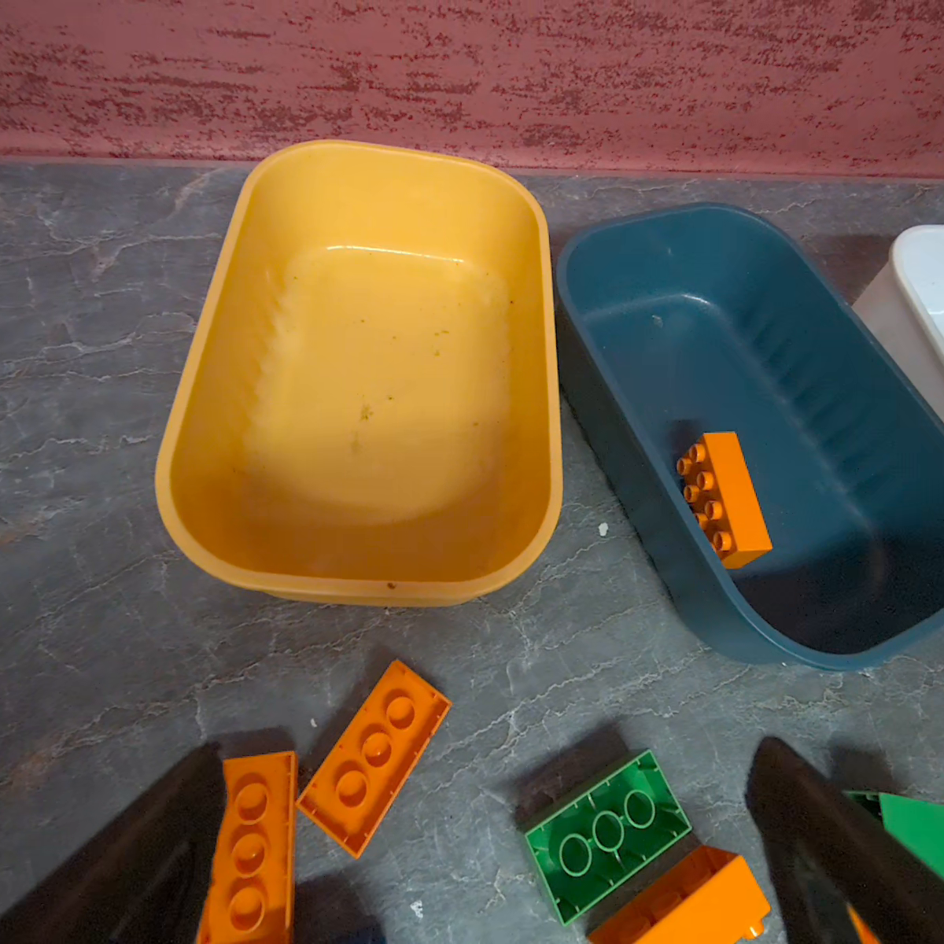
For the green brick at pixel (606, 834) to get to the orange brick at pixel (354, 788), it must be dragged across the image to the left.
With respect to the green brick at pixel (606, 834), the yellow tub at pixel (359, 460) is positioned to the left in the frame.
The green brick at pixel (606, 834) is the target; the vertical direction the yellow tub at pixel (359, 460) needs to travel in the image is down.
The answer for where the yellow tub at pixel (359, 460) is vertically in the image relative to the orange brick at pixel (354, 788) is up.
